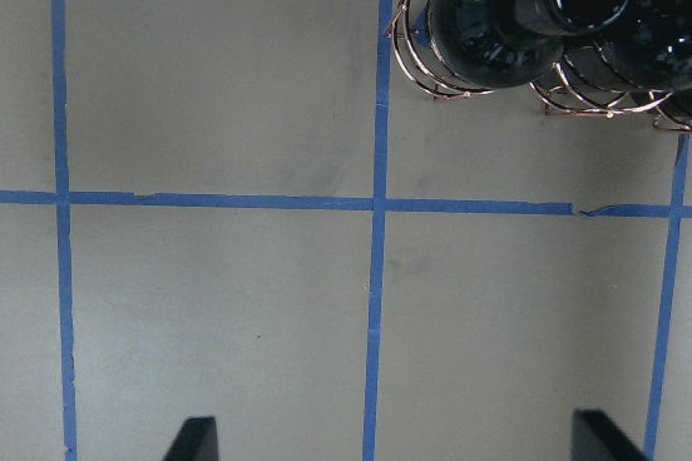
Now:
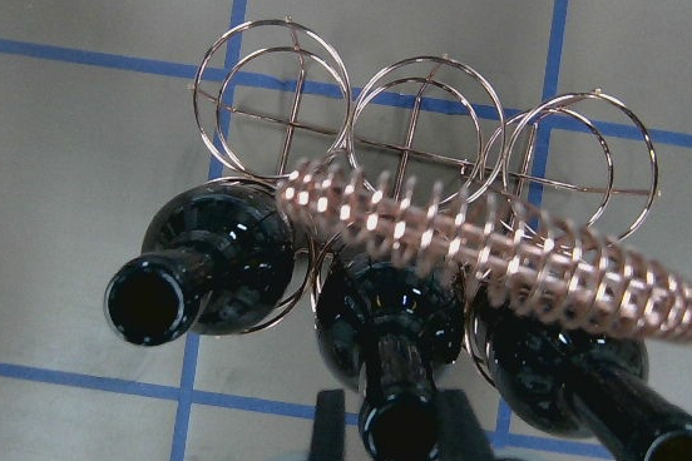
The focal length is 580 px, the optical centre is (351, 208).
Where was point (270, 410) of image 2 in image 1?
[460, 210]
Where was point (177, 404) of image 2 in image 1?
[372, 214]
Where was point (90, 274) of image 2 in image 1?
[275, 99]
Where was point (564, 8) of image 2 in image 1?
out of view
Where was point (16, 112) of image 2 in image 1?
out of view
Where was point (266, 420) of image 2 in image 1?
[457, 220]
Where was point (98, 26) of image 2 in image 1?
out of view
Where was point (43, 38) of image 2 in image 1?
out of view
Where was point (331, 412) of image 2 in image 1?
on the gripper
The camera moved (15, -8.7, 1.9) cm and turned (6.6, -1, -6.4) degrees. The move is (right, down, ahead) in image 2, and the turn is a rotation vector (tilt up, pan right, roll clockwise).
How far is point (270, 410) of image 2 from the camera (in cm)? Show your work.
Same point in image 1: (460, 210)
Lens distortion: small
Without the rotation = (460, 210) rotated by (-6.6, 1, 6.4) degrees = (467, 290)
Shift in x = 467 − 270 = 197 px
Pixels from centre = 467 − 351 = 116 px
Depth = (focal length × move right − pixels from centre × move ahead) ÷ shift = (580 × 15 − 116 × 1.9) ÷ 197 = (8700 − 220.4) ÷ 197 = 8479.6 ÷ 197 = 43.0 cm
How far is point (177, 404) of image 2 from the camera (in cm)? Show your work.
Same point in image 1: (372, 214)
Lens distortion: small
Without the rotation = (372, 214) rotated by (-6.6, 1, 6.4) degrees = (378, 284)
Shift in x = 378 − 177 = 201 px
Pixels from centre = 378 − 351 = 27 px
Depth = (focal length × move right − pixels from centre × move ahead) ÷ shift = (580 × 15 − 27 × 1.9) ÷ 201 = (8700 − 51.3) ÷ 201 = 8648.7 ÷ 201 = 43.0 cm
